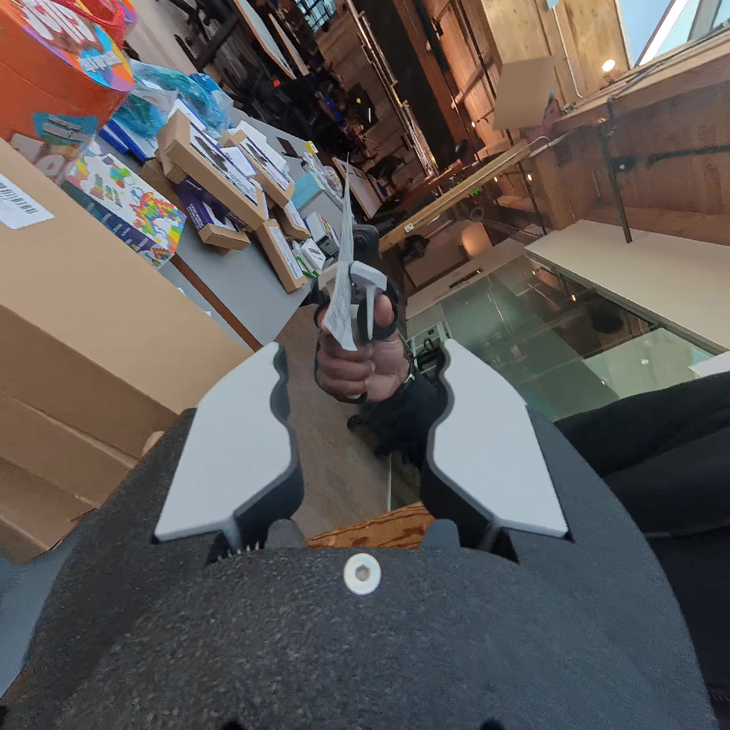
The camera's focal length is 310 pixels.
**how far away is point <571, 459> from the camera in this shot
Use a full sentence.**
In camera coordinates, point <571, 459> has a depth of 74 mm.

**What's the spatial distance between point <690, 116> and point <345, 394>? Use a full sentence.**
From point <690, 116> to point <345, 394> it is 4048 mm.

**What's the depth to point <383, 683>? Use a full sentence.**
Point <383, 683> lies at roughly 39 mm from the camera.

**depth of point <21, 635>
Use a full sentence.**
Point <21, 635> is at a depth of 262 mm.

**Point <345, 394> is how far from the camera? Use a full sentence.**
Judging by eye, point <345, 394> is 326 mm from the camera.

